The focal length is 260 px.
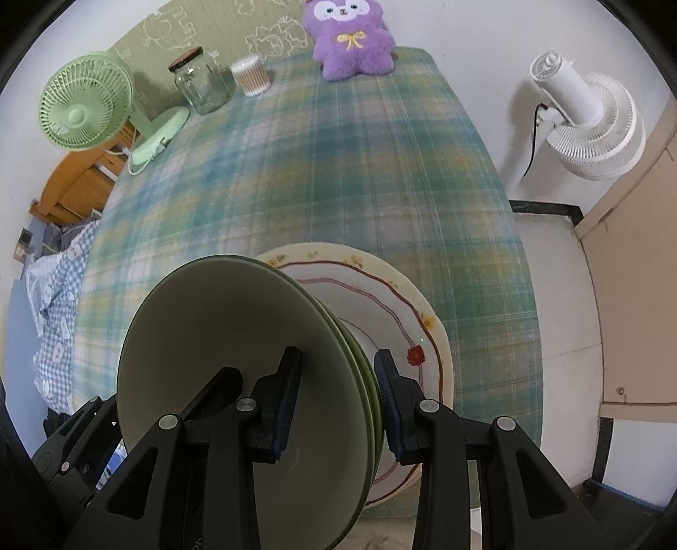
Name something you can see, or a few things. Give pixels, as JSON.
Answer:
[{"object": "white floor fan", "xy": [588, 119]}]

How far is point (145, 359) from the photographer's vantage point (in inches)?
4.10

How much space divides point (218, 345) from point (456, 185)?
0.255 metres

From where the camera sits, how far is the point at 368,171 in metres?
0.257

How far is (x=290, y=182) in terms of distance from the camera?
0.274 m

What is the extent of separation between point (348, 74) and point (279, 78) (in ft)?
0.497

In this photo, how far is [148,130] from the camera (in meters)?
0.378

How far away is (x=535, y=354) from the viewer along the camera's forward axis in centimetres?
17.4

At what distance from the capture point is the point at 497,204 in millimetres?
219

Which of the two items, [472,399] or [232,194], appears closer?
[472,399]

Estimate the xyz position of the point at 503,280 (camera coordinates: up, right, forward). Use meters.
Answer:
(0.009, 0.148, 0.198)

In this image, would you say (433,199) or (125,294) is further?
(125,294)

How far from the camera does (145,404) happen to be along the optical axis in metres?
0.099

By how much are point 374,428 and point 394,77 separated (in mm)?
460

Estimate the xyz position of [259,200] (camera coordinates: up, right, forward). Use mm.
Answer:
(102, -88, 275)

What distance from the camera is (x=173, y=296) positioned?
10.4 cm

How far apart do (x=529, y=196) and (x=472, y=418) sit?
1068 mm

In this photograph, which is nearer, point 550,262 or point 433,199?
point 433,199
